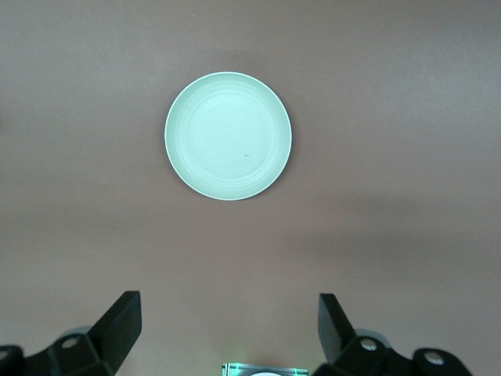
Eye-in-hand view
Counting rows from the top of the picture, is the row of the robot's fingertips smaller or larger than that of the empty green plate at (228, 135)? Larger
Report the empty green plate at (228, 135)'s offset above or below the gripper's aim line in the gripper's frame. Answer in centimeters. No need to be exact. Up: 11 centimeters
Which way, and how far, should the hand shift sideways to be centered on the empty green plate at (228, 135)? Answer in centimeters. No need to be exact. Left: 3 centimeters
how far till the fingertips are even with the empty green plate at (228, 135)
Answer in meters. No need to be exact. 0.41 meters
